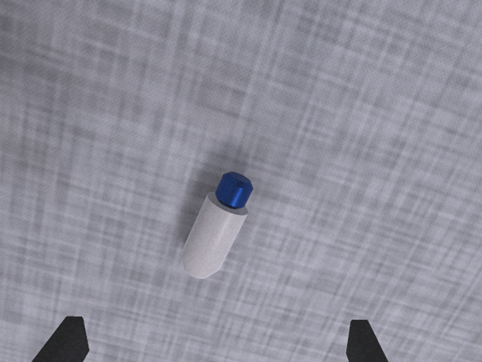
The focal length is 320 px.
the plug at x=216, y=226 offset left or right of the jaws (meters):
left: 0.003
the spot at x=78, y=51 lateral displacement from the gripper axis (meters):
left: 0.063
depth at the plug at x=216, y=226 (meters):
0.145
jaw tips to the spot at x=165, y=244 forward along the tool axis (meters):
0.060
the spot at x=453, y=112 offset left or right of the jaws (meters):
right: 0.107
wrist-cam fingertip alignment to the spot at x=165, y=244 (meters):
left: 0.033, up: 0.004
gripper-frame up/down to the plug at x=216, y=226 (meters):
up: 0.024
